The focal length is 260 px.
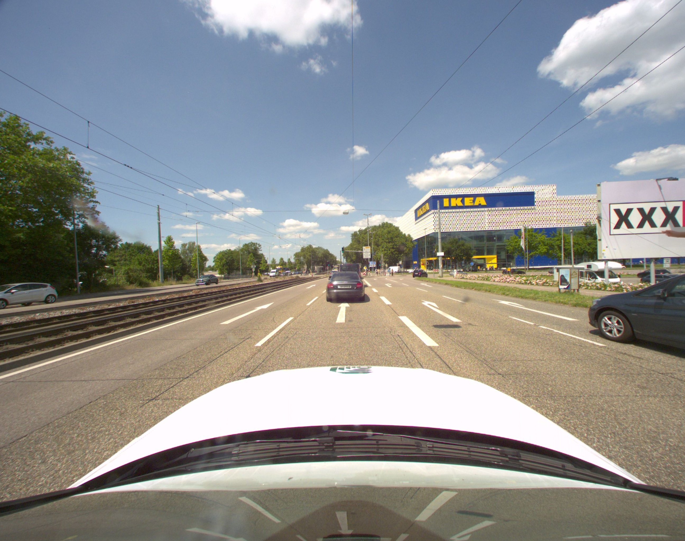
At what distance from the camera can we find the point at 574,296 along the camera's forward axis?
10574mm

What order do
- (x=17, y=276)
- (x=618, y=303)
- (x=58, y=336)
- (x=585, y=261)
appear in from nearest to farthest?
(x=618, y=303) < (x=58, y=336) < (x=17, y=276) < (x=585, y=261)

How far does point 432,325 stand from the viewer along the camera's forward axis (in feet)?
22.3

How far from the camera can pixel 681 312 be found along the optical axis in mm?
4163

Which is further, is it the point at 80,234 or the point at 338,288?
the point at 80,234

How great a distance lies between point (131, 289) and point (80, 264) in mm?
5346

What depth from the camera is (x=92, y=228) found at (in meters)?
27.3

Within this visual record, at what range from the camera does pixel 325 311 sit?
365 inches

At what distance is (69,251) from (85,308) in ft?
67.7

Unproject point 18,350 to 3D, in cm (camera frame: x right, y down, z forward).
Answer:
(-686, 167, 535)

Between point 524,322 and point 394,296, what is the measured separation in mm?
7500

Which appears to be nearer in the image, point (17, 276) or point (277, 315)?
point (277, 315)

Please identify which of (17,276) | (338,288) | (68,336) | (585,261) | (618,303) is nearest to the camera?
(618,303)

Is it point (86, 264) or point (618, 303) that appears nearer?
point (618, 303)

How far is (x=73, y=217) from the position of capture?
21.7m

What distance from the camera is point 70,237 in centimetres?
2648

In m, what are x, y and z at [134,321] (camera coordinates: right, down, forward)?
(-7.70, 1.87, 9.27)

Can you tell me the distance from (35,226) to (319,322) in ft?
98.6

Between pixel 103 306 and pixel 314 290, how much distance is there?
11680 millimetres

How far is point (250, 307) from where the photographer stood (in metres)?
10.9

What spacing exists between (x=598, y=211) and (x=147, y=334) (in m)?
21.3

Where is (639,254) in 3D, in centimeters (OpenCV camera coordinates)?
(1608, -77, 1411)

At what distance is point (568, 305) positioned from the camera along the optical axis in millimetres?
9811
